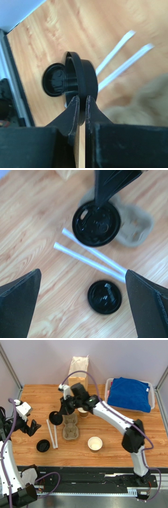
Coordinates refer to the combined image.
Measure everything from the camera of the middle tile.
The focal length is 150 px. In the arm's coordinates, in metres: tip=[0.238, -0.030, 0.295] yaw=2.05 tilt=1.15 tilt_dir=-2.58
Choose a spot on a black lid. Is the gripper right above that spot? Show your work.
Black lid: at (96, 223)
Spot straight below the gripper: (102, 289)
Offset right in the image ≈ 0.004 m
Offset up in the image ≈ 0.105 m
Image right, in the arm's axes = (cos(yaw), sin(yaw)) = (cos(2.05), sin(2.05)) = (-0.461, 0.887)
Image up, in the arm's axes = (-sin(yaw), cos(yaw)) = (-0.887, -0.461)
Move = offset right × image right + offset up × image up = 0.004 × (-0.461, 0.887) + 0.105 × (-0.887, -0.461) = (-0.095, -0.045) m
Target = tip + move = (0.238, -0.030) + (-0.095, -0.045) = (0.143, -0.075) m
Distance to move = √((-0.095)² + (-0.045)²) = 0.105 m
Lined up (within 0.02 m)? 0.105 ≥ 0.02, so no
